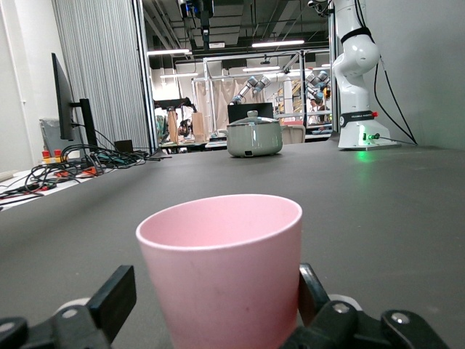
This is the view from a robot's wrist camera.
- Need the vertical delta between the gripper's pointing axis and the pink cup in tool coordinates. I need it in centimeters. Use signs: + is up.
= 4
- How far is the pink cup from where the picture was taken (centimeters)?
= 11
